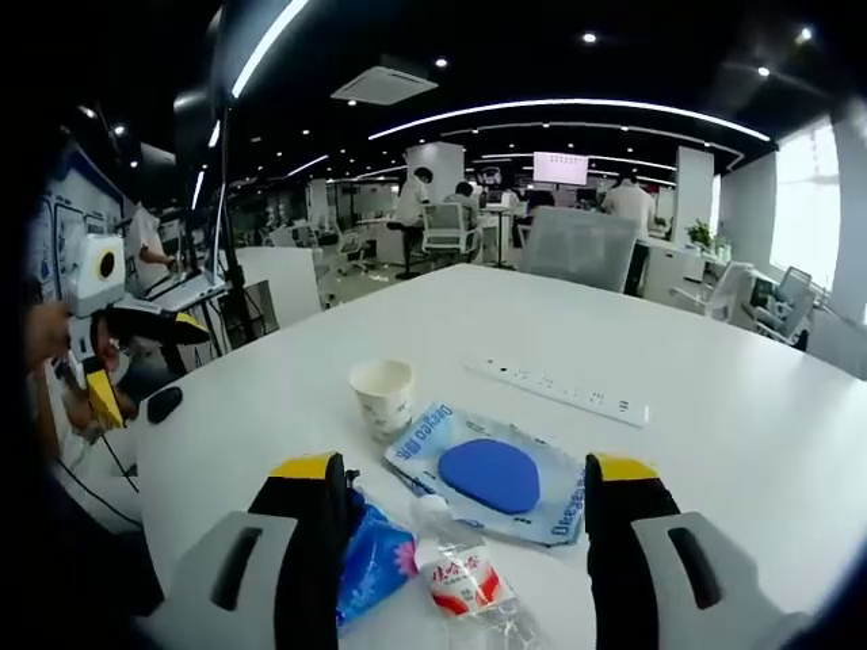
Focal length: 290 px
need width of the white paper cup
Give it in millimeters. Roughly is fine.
About 59 mm
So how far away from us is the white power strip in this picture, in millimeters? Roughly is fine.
About 357 mm
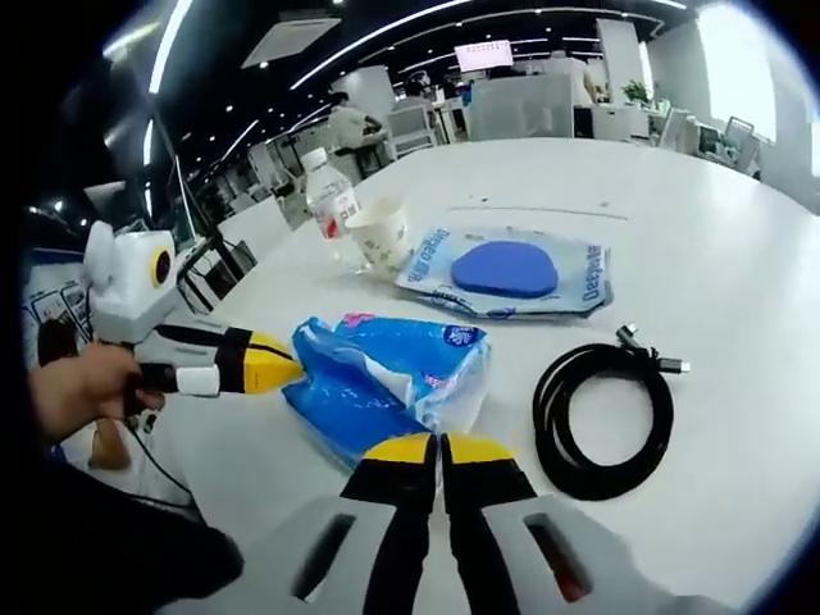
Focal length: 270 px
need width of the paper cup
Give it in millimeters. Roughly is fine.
About 60 mm
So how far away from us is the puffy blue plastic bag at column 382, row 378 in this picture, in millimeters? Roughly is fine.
About 142 mm
